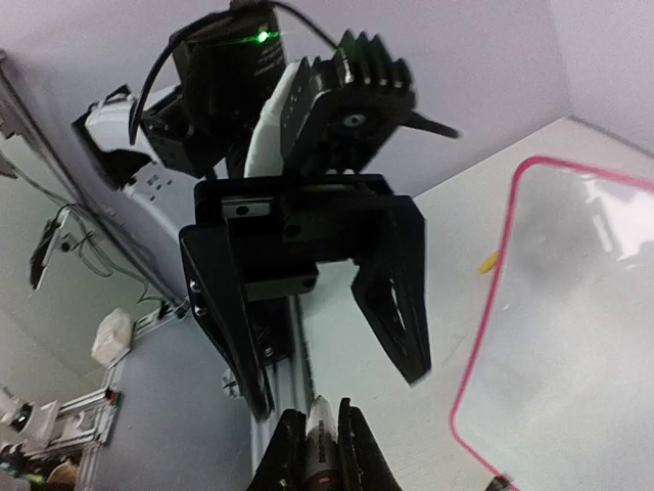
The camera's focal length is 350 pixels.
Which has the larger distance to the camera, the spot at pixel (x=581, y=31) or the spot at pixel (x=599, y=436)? the spot at pixel (x=581, y=31)
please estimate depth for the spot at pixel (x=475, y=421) 282 mm
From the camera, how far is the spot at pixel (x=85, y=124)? 361 mm
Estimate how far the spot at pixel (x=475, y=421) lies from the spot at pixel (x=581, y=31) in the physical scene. 732 mm
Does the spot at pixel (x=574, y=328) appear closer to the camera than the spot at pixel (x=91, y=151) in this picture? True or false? true
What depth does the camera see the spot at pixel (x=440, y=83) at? 607 mm
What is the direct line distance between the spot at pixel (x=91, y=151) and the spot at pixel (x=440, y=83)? 609 mm
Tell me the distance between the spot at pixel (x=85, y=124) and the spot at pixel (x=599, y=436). 607 mm
